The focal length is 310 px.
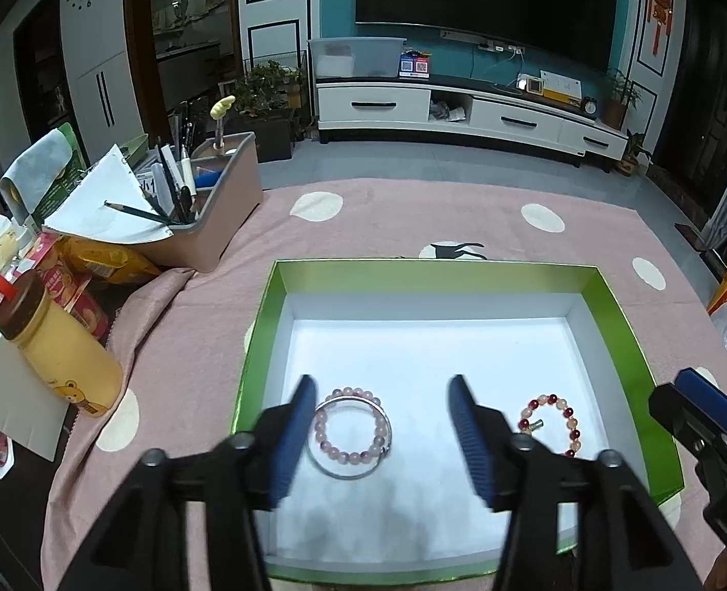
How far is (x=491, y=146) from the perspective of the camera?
63.68 inches

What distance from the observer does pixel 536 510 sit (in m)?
0.047

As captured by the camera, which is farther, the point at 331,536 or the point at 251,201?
the point at 251,201

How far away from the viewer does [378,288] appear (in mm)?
247

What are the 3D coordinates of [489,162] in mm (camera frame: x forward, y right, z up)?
(1523, 685, 741)

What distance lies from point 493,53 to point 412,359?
2048 mm

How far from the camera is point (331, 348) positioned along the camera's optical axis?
0.259 m

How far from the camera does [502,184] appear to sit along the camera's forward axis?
1359 mm

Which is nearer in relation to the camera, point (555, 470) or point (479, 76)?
point (555, 470)

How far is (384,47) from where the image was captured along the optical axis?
122.1 cm

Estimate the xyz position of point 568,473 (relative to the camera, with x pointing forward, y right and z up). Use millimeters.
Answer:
(60, 54, -47)

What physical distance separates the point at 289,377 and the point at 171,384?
115 mm

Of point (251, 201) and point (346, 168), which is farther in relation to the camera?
point (346, 168)

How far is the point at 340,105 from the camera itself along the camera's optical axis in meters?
1.456

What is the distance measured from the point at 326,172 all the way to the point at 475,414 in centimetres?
148.3

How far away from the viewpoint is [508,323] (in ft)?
0.889

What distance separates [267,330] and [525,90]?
2.126 m
